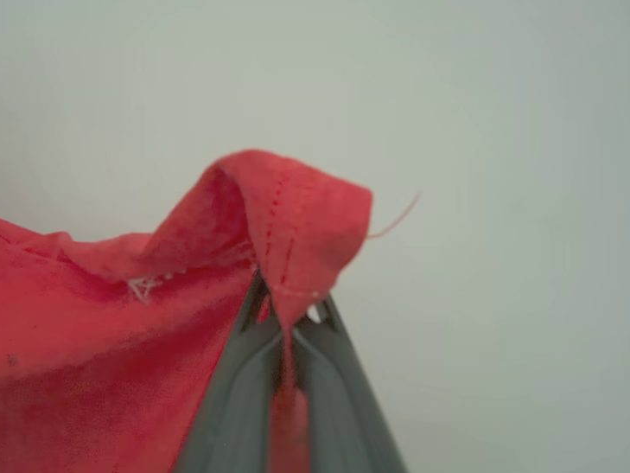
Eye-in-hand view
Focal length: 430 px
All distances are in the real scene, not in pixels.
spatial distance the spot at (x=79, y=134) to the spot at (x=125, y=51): 8.3cm
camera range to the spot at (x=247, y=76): 34.7cm
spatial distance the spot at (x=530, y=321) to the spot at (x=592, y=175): 12.2cm
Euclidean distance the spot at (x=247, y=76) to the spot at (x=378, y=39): 11.0cm
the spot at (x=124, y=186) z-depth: 35.7cm
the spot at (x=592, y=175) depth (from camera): 33.4cm
